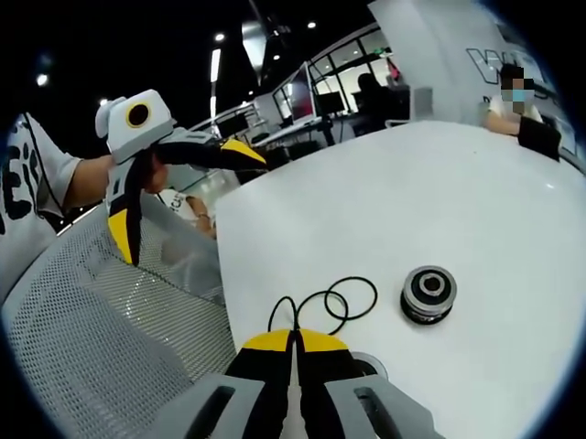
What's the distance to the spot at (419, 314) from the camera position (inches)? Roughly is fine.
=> The camera is 4 inches from the spot at (419, 314).
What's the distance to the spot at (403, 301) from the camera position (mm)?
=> About 119 millimetres from the camera.
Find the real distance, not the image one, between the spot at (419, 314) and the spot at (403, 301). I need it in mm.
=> It comes to 18 millimetres.
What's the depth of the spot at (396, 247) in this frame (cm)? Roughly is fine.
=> 17 centimetres from the camera.
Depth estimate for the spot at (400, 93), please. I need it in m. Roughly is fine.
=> That's 1.51 metres.
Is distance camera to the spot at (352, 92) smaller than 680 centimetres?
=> Yes.
